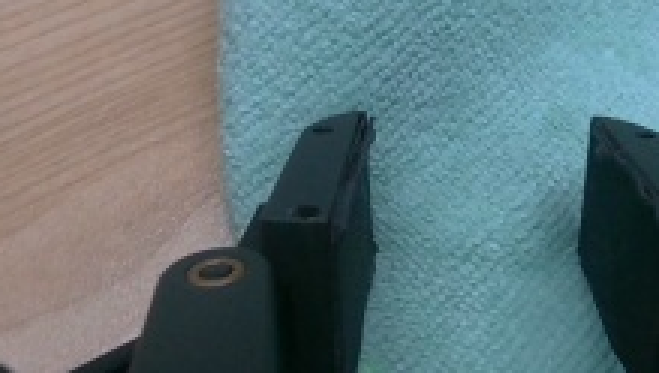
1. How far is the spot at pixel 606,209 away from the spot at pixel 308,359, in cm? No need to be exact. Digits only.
4
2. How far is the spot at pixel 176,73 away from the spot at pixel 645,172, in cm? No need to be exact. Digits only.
8
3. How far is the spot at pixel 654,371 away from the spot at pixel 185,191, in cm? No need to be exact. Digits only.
8
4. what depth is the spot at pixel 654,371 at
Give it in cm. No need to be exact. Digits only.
7
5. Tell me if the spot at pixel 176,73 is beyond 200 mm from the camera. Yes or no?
no
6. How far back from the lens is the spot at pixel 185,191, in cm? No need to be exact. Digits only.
12
